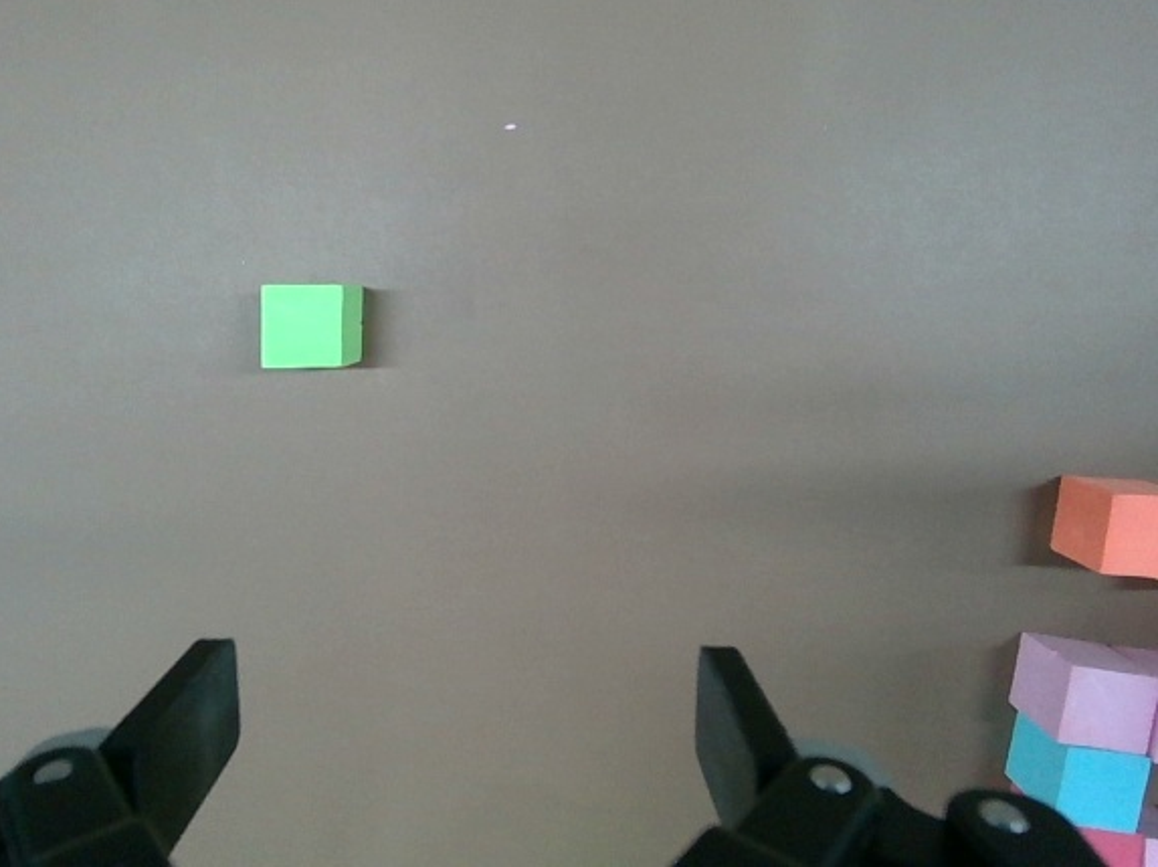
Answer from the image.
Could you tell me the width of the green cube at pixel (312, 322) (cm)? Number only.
7
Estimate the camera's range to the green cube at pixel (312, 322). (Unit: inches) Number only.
22
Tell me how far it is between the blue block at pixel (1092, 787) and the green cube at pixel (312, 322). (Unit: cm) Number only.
66
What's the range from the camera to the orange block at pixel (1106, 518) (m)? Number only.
0.54
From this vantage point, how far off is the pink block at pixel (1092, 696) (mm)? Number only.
558
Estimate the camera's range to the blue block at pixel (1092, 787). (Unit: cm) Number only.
56
